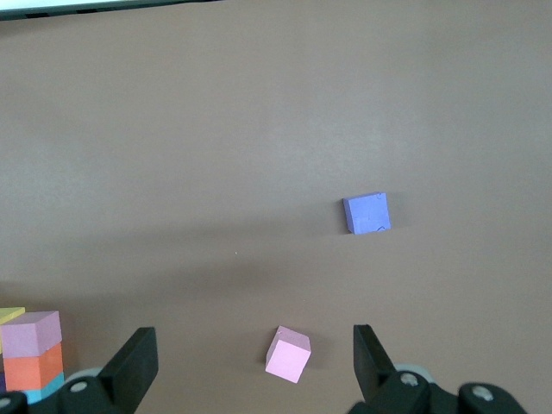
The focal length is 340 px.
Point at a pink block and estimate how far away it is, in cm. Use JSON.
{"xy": [288, 354], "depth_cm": 56.0}
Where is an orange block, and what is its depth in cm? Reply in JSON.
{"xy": [29, 373], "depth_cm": 57.7}
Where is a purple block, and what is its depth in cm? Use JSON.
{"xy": [33, 332], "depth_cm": 57.2}
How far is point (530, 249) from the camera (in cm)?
59.7
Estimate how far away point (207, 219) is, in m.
0.609
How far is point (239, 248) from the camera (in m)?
0.611
